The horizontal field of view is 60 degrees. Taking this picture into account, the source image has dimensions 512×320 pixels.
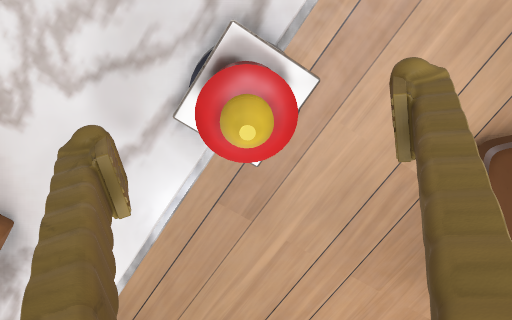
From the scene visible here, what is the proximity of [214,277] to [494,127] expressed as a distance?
38.36 inches

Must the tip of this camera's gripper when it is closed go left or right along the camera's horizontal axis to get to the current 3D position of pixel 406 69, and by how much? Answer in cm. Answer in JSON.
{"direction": "right", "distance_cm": 7.1}

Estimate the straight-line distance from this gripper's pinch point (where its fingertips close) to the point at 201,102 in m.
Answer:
0.030

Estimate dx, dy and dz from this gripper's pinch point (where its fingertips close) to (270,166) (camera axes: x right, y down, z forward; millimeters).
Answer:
(44, 36, 1075)

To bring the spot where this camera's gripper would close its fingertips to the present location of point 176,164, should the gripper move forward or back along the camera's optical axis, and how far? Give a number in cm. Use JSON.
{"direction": "forward", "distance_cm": 6.7}

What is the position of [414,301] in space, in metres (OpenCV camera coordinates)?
(0.549, 0.491, 1.538)

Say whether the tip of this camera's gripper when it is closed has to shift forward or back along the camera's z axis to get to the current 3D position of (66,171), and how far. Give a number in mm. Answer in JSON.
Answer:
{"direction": "back", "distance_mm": 43}

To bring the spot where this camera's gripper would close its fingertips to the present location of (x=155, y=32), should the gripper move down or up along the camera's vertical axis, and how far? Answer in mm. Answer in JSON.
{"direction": "up", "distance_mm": 59}

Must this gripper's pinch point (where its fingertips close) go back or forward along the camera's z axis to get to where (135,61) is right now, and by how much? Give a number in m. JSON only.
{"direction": "forward", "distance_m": 0.038}

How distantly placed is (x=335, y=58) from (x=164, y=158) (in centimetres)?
96.7

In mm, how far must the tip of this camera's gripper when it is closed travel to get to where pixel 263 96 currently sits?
17

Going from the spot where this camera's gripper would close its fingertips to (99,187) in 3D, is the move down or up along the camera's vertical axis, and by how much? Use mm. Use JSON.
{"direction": "down", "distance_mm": 28}

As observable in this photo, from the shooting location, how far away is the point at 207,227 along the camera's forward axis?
4.547 feet

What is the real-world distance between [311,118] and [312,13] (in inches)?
11.14

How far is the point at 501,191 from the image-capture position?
118.3 centimetres

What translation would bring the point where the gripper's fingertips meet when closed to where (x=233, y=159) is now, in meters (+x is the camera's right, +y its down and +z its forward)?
(-0.011, 0.016, 0.016)

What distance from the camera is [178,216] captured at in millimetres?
1366

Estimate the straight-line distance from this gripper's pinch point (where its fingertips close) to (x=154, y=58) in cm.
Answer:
8.4

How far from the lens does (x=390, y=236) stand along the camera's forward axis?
1424 millimetres

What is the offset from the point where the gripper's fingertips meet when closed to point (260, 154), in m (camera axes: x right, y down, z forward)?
(0.004, 0.014, 0.012)
